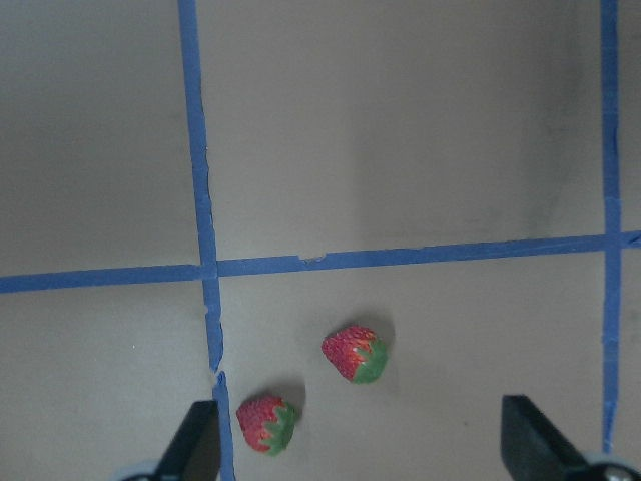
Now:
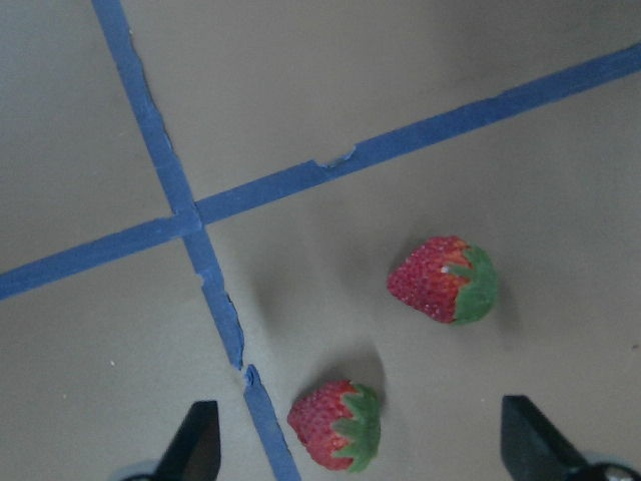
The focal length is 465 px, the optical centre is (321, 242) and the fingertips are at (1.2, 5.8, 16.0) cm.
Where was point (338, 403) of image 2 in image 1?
[271, 411]
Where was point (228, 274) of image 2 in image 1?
[225, 310]
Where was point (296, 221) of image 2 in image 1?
[277, 290]
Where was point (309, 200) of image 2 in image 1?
[289, 279]
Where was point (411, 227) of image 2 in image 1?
[346, 313]
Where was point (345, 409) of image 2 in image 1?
[274, 415]
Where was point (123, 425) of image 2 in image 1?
[129, 388]
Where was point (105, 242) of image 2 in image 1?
[152, 269]
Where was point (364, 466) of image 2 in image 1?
[276, 453]
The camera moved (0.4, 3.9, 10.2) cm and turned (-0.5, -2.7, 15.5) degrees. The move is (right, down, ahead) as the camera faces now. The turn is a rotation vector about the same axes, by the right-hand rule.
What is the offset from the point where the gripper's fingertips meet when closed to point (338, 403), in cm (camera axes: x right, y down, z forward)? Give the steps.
Match in image 1: (271, 411)
Lens distortion: small
With the camera's turn undone = (271, 411) rotated by (0.5, 2.7, -15.5) degrees = (339, 410)
Shift in y = 410 − 403 = 7 px, too small to triangulate
Depth by eye ≈ 16.8 cm
Right of the camera = (x − centre x) × depth / focal length = (338 − 321) × 16.8 / 465 = 0.6 cm
Down from the camera = (y − centre y) × depth / focal length = (403 − 242) × 16.8 / 465 = 5.8 cm
From the fingertips = (right, down, depth) − fingertips = (0.6, 5.8, 16.8) − (1.2, 5.8, 16.0) = (-0.6, 0.0, 0.8) cm
Would the fingertips close on that exact spot? maybe
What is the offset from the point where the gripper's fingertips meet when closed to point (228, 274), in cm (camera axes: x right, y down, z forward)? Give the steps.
Match in image 1: (225, 310)
Lens distortion: small
With the camera's turn undone = (225, 310) rotated by (0.5, 2.7, -15.5) degrees = (268, 325)
Shift in y = 325 − 274 = 51 px
Pixels from centre = 325 − 242 = 83 px
Depth = (focal length × move down − pixels from centre × move ahead) / shift = (465 × 3.9 − 83 × 10.2) / 51 = (1813.5 − 846.6) / 51 = 966.9 / 51 = 19.0 cm
Right of the camera = (x − centre x) × depth / focal length = (228 − 321) × 19.0 / 465 = -3.8 cm
Down from the camera = (y − centre y) × depth / focal length = (274 − 242) × 19.0 / 465 = 1.3 cm
From the fingertips = (right, down, depth) − fingertips = (-3.8, 1.3, 19.0) − (1.2, 5.8, 16.0) = (-5.0, -4.5, 3.0) cm
Would the fingertips close on that exact spot? no
